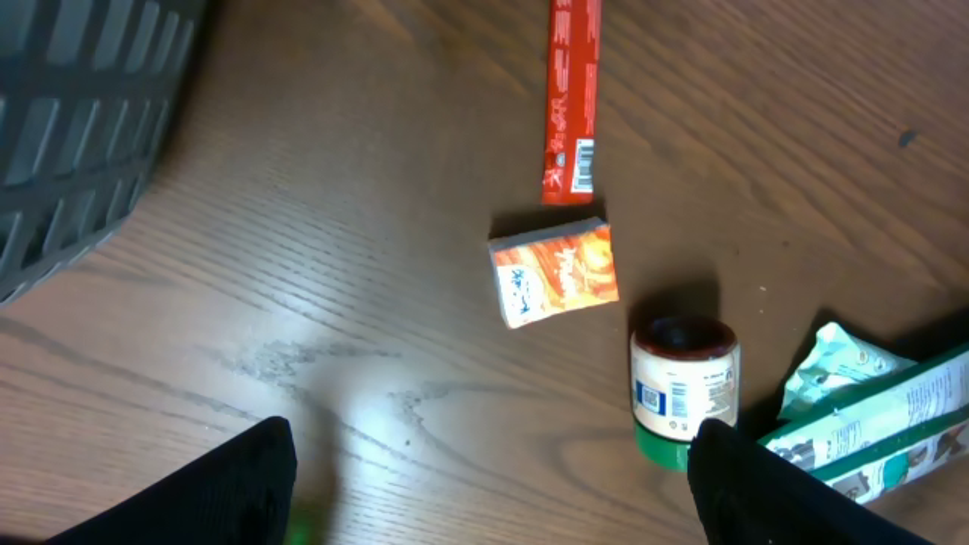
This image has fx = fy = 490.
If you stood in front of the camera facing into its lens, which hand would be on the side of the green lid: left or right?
left
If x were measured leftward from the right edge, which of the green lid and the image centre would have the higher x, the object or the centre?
the centre
